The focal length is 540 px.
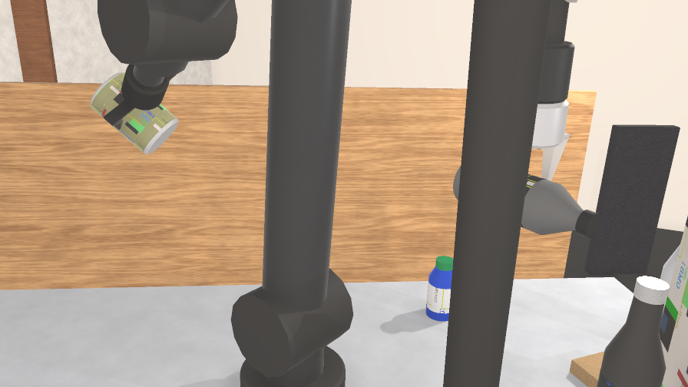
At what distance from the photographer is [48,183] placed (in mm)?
1105

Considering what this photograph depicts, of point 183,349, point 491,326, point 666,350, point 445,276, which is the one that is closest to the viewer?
point 491,326

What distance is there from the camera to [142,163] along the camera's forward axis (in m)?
1.109

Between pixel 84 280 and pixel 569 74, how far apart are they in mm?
1053

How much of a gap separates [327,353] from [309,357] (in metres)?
0.078

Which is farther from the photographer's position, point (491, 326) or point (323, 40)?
point (323, 40)

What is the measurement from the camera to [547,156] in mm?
686

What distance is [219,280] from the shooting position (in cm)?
121.3

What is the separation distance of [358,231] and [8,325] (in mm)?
676

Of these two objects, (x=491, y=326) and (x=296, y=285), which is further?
(x=296, y=285)

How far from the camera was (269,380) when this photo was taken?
0.694 metres

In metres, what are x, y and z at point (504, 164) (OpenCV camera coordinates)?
(0.095, -0.017, 0.321)

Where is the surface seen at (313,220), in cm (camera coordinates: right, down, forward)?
(-3.4, 3.1, 60.7)

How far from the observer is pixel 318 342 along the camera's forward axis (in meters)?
0.665

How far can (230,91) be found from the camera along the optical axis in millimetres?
1079

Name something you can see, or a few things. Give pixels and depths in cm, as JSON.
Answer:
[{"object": "bottle", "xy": [638, 341], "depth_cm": 56.5}, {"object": "can", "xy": [137, 120], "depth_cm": 79.7}]

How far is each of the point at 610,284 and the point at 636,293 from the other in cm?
53.2

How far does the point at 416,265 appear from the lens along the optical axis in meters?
1.247
